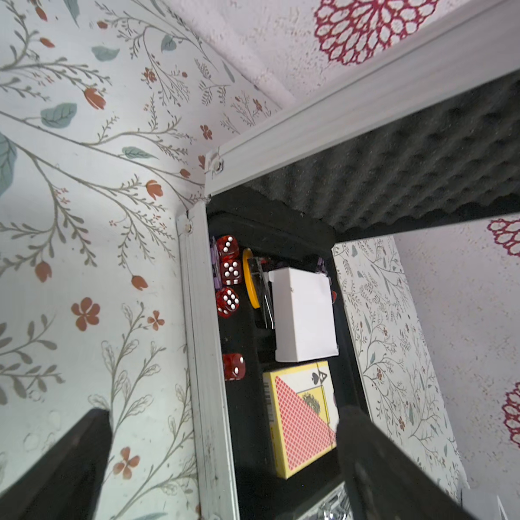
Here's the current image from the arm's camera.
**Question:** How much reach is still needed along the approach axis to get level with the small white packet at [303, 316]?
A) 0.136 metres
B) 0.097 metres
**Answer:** A

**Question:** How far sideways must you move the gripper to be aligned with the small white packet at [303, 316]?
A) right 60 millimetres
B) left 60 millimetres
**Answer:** A

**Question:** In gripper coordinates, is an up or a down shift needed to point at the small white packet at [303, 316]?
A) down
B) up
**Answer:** A

